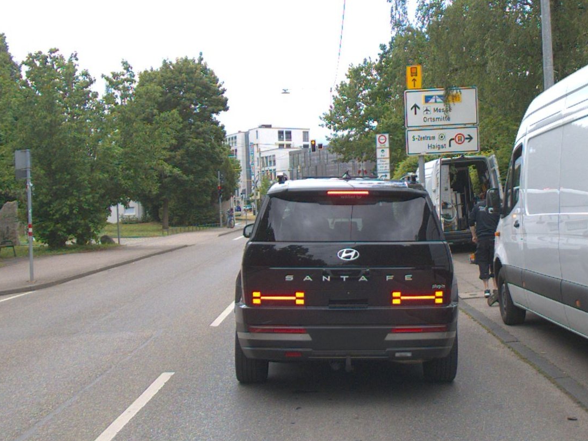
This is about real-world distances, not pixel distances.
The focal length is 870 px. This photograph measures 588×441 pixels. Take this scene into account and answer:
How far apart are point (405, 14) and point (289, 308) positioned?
752 inches

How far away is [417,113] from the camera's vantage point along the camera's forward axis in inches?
942

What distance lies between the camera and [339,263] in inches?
253

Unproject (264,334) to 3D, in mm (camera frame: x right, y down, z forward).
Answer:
(-225, 832, 6717)

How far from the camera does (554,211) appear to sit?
8.15 m

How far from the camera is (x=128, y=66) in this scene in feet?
118

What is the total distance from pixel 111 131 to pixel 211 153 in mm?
27004

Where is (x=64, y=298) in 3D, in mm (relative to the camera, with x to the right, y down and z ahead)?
(-4411, 1417, 17206)

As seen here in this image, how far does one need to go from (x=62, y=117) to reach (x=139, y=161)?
5.16m

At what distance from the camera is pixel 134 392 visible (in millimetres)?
7273

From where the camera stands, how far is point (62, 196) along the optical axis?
3460cm

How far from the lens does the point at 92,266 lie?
1038 inches

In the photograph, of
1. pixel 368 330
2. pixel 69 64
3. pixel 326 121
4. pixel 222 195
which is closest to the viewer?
pixel 368 330

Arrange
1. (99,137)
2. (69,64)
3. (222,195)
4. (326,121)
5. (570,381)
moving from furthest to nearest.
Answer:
1. (222,195)
2. (326,121)
3. (69,64)
4. (99,137)
5. (570,381)

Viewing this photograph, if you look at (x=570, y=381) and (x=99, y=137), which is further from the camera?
(x=99, y=137)

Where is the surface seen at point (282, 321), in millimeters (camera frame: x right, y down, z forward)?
(-82, 740, 6727)

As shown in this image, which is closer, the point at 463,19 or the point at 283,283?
the point at 283,283

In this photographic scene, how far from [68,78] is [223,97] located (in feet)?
92.2

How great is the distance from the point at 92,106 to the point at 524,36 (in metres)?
21.8

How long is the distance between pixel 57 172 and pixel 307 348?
28.8 meters

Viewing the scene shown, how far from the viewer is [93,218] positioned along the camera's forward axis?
3467cm

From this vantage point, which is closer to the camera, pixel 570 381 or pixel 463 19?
pixel 570 381

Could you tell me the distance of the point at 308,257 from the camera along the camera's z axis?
6756mm
